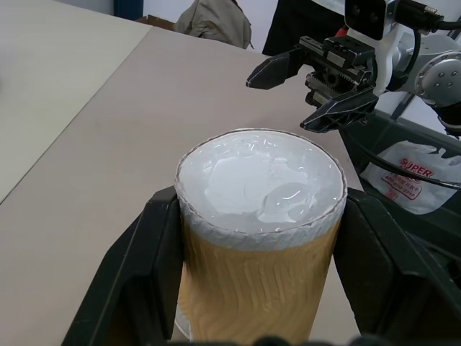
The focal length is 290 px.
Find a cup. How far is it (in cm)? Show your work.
Position in the image: (261, 192)
Endpoints: (184, 236), (335, 236)
Span in the image = 335 − 184 = 151 px
Physical span ≈ 4.2 cm
Depth = focal length × physical span ÷ span in the image = 290 × 4.2 ÷ 151 = 8.1 cm
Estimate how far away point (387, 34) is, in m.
0.242
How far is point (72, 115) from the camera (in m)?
0.348
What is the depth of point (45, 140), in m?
0.307
